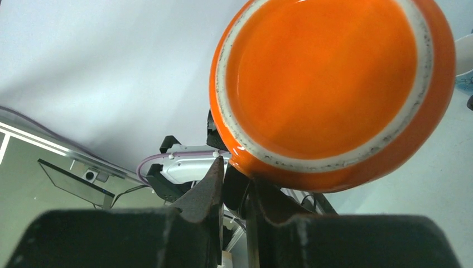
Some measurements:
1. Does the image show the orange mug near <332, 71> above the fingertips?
yes
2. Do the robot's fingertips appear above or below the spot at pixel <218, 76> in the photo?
below
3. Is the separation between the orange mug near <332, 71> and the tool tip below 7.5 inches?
yes
